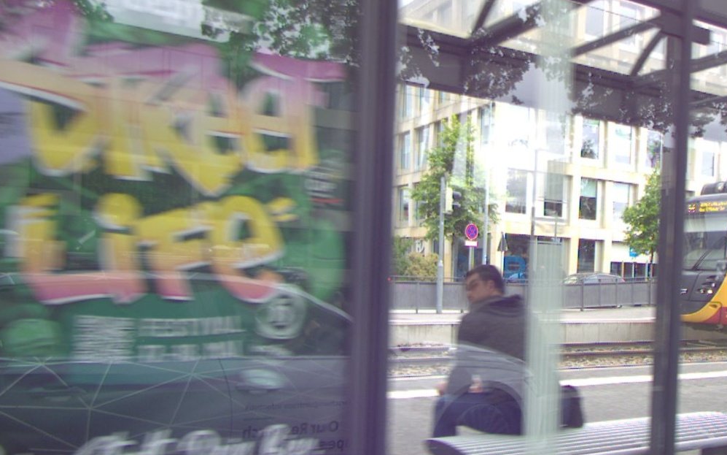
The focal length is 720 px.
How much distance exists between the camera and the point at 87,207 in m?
2.10

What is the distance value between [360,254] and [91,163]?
31.8 inches

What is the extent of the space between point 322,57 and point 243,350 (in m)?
0.89

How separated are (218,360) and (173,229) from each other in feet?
1.27

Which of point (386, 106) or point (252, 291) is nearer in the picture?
point (252, 291)

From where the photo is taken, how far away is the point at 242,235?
225cm

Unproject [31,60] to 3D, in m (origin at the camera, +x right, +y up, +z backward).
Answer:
(-0.85, 0.41, -2.05)

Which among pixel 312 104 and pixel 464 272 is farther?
pixel 464 272

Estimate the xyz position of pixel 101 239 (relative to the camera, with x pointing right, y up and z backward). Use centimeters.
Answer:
(-72, -4, -213)

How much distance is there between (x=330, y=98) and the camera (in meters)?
2.35

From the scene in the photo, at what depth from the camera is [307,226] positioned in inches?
90.4

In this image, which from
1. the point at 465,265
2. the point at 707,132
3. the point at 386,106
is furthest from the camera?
the point at 707,132

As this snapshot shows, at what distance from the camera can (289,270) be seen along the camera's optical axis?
228 centimetres

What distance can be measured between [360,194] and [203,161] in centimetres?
47

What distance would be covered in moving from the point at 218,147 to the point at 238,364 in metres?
0.62

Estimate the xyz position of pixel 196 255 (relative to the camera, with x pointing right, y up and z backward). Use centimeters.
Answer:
(-48, -8, -217)

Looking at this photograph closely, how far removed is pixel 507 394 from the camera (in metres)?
3.06

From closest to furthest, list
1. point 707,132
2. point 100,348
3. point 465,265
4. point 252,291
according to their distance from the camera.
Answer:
point 100,348, point 252,291, point 465,265, point 707,132

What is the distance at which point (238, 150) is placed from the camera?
225 centimetres

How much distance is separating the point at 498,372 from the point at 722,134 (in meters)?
3.60

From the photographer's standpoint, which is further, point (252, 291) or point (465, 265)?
point (465, 265)

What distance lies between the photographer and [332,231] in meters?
2.33

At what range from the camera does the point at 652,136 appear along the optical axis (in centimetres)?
296
